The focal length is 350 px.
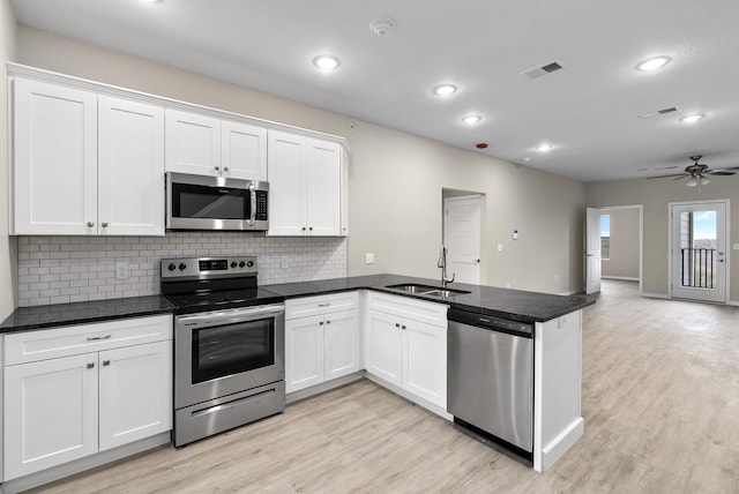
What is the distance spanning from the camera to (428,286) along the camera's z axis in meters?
3.31

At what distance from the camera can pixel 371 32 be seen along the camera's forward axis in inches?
95.6

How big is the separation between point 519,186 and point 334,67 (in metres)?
4.75

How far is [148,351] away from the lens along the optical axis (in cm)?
221

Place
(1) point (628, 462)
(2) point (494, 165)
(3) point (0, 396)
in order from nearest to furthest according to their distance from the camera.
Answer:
(3) point (0, 396) < (1) point (628, 462) < (2) point (494, 165)

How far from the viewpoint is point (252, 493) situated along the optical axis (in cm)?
191

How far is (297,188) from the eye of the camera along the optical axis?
3.25 metres

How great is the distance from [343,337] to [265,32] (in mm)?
2455

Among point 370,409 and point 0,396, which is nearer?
point 0,396

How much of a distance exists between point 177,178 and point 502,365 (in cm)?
257

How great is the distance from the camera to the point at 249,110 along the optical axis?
3.33 metres

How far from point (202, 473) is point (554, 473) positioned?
2.05 meters

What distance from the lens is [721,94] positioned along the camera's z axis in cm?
337

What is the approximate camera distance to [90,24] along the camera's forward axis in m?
2.34

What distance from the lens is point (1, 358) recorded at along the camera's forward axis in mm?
1800

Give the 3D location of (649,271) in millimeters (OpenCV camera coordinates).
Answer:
(6310, 559, 7988)

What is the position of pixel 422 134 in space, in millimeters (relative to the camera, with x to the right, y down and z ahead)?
(699, -1499, 4719)

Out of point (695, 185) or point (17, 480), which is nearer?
point (17, 480)

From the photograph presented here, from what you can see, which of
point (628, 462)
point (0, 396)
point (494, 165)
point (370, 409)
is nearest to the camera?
point (0, 396)

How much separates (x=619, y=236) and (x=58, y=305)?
41.9 ft

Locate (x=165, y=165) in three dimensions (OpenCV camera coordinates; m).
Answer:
(-1.48, -0.59, 2.58)

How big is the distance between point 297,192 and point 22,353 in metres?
2.10

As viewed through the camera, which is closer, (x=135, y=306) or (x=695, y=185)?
(x=135, y=306)
